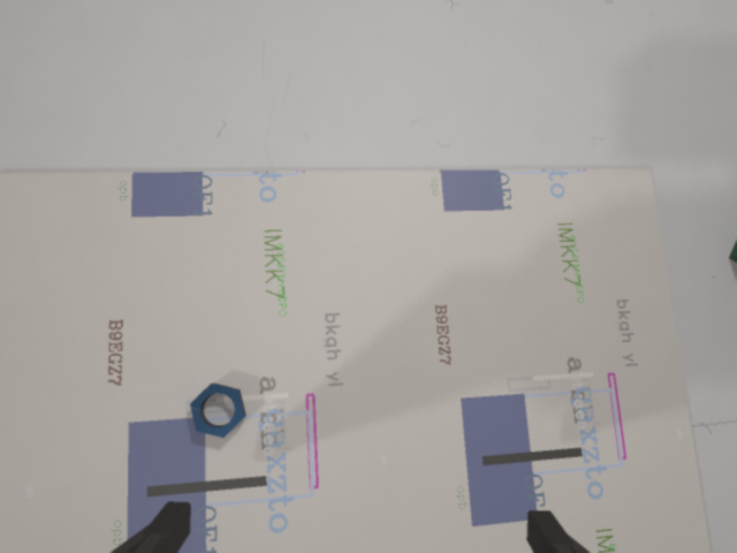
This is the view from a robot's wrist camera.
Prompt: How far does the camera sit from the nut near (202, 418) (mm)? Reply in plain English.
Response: The estimated depth of the nut near (202, 418) from the camera is 141 mm.

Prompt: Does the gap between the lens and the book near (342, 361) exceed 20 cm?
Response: No.

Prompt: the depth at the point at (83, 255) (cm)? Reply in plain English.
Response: The range from the camera to the point at (83, 255) is 15.0 cm.

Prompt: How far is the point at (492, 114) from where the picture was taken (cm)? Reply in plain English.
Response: The depth of the point at (492, 114) is 19.1 cm.

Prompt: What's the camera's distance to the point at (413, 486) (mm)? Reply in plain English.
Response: The distance between the lens and the point at (413, 486) is 152 mm.

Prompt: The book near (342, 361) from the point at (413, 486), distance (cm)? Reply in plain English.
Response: Between the book near (342, 361) and the point at (413, 486), the distance is 4.1 cm.

